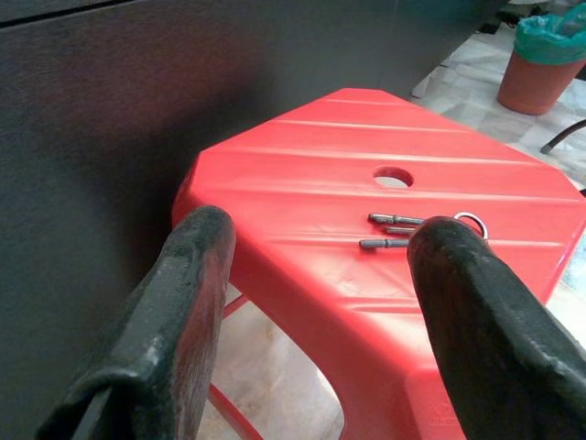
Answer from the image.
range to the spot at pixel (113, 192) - 28.8 centimetres.
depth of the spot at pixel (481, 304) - 6.5 centimetres.
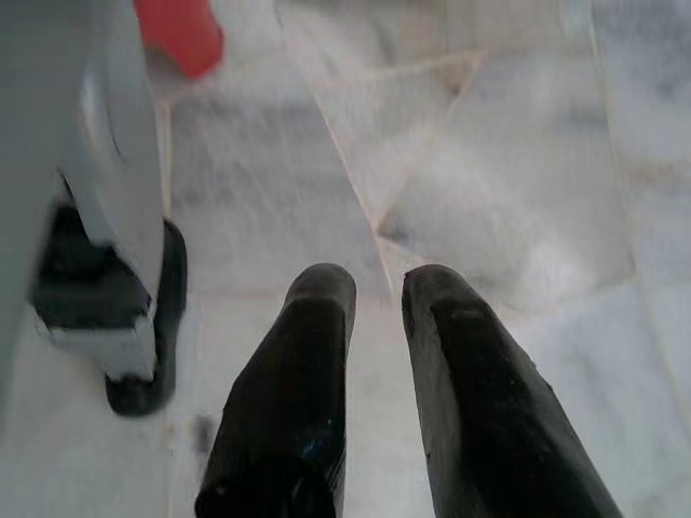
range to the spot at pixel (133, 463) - 47.1 centimetres.
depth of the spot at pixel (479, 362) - 6.2 centimetres.
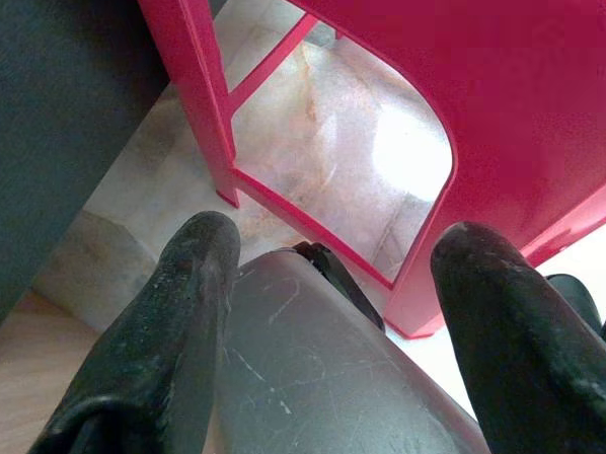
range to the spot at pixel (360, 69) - 64.9 centimetres.
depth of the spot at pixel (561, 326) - 6.0 centimetres.
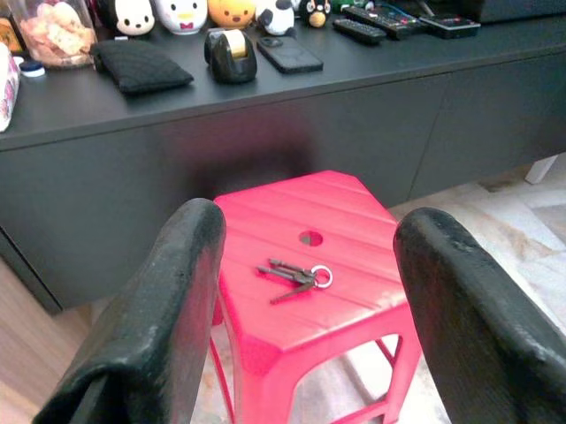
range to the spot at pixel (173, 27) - 71.3 centimetres.
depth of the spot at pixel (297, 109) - 58.0 centimetres.
